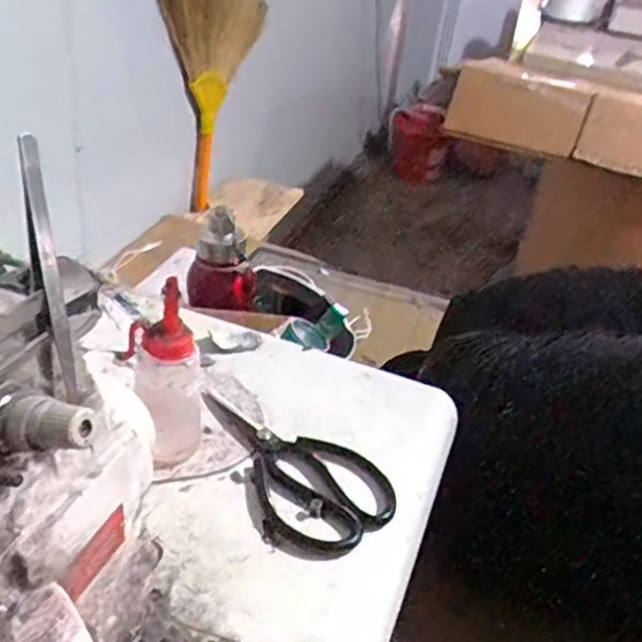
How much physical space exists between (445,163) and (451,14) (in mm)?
441

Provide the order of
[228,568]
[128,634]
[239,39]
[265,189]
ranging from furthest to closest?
[265,189], [239,39], [228,568], [128,634]

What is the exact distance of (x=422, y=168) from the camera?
211.5 centimetres

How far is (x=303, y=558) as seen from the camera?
0.478 meters

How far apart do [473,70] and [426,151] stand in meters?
0.561

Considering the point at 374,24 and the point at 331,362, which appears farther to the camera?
the point at 374,24

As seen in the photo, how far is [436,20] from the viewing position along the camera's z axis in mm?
2070

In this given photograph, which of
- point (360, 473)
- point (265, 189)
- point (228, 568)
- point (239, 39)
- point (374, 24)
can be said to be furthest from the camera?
point (374, 24)

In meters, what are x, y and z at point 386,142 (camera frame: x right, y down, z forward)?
(0.220, -0.599, 2.323)

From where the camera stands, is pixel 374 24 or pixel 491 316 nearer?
pixel 491 316

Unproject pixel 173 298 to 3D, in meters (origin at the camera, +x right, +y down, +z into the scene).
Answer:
(-0.098, -0.015, 0.460)

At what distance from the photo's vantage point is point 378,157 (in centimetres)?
235.1

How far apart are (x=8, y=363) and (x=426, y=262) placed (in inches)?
85.80

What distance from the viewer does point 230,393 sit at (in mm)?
599

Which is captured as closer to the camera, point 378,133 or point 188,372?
point 188,372

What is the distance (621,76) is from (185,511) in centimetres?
140.8

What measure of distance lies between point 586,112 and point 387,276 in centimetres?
126.3

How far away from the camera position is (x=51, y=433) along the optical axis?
27.8 cm

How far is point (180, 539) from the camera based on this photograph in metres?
0.478

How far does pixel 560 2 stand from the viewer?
1608 millimetres

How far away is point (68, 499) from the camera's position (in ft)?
1.119

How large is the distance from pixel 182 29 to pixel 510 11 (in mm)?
1107

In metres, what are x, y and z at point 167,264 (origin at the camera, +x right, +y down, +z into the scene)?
(-0.274, -0.101, 1.233)
